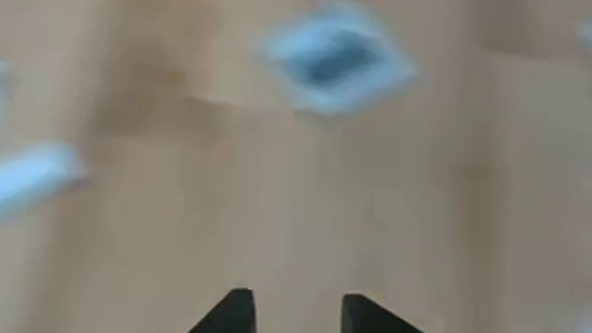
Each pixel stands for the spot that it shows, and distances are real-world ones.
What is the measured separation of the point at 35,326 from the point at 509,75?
229 millimetres

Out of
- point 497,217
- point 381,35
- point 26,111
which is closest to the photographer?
point 497,217

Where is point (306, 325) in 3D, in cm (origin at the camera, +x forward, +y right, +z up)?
(20.5, 0.4, -5.9)

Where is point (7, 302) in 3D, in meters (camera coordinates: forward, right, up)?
(0.208, -0.113, -0.053)

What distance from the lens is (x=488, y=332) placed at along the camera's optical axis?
0.205 metres

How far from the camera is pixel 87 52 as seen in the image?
0.273m

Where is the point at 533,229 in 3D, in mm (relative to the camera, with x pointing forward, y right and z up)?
(226, 93, -25)

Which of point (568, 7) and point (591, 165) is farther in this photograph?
point (568, 7)

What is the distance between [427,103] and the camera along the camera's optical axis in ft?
0.845

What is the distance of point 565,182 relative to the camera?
23.7 cm

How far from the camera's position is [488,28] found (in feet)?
0.918

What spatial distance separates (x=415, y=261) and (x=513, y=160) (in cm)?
6.3

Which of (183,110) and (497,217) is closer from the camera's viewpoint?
(497,217)

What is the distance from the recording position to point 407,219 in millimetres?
228

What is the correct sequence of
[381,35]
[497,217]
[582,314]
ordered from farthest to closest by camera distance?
[381,35] > [497,217] > [582,314]

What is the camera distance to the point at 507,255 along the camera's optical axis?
0.220 m

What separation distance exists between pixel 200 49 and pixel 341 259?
0.124 m

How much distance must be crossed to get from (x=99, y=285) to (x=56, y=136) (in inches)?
3.01

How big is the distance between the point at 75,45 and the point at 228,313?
223 millimetres

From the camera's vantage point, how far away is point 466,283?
0.703 feet

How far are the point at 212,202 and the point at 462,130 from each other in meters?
0.111

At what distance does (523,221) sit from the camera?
0.228 metres

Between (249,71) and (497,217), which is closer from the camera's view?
(497,217)
